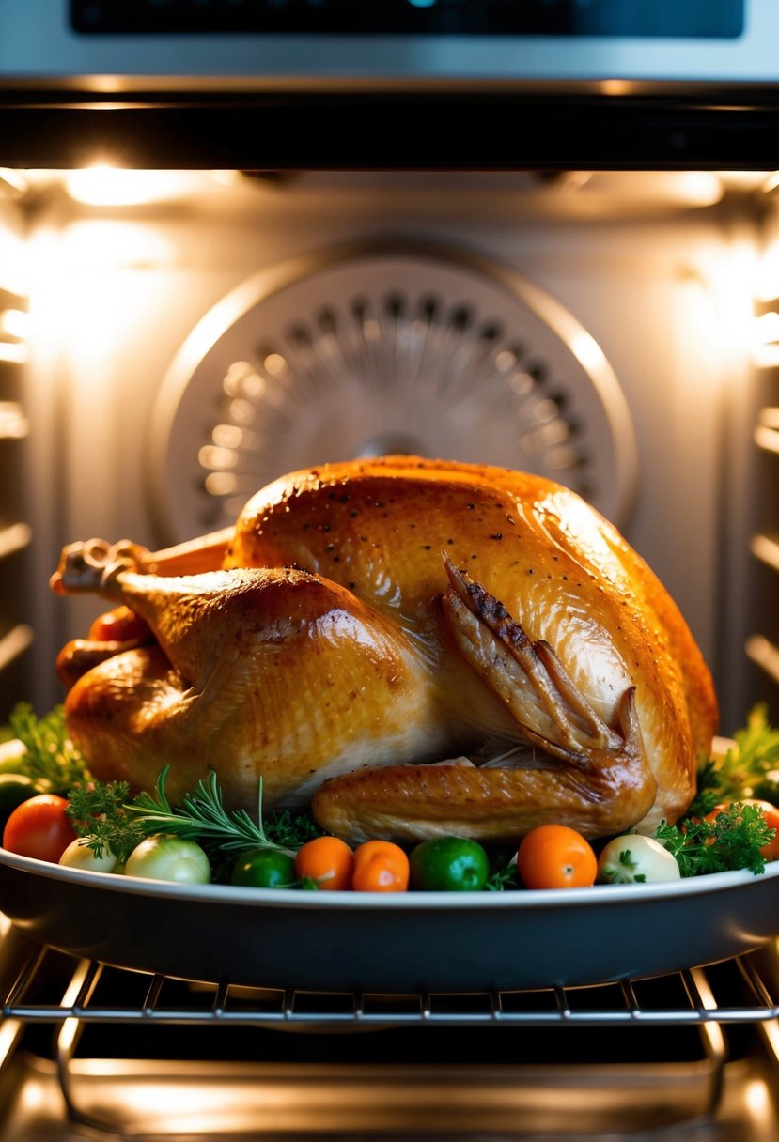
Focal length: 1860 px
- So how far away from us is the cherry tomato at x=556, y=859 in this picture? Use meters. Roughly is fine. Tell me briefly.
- I'd estimate 0.93 metres.
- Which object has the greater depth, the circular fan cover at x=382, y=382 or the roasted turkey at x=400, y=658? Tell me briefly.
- The circular fan cover, it's more distant.
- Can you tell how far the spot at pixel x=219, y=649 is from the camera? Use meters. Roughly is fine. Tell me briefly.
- Its depth is about 1.00 metres.
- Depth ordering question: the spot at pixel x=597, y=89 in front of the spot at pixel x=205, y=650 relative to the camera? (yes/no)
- yes
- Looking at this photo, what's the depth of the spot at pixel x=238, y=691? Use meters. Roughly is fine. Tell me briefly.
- Around 0.99 metres.
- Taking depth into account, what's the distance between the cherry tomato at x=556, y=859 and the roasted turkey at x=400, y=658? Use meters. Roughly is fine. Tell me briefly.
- Roughly 0.15 metres.
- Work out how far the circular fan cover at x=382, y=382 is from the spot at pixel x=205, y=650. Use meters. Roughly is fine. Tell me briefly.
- It's about 0.29 metres.
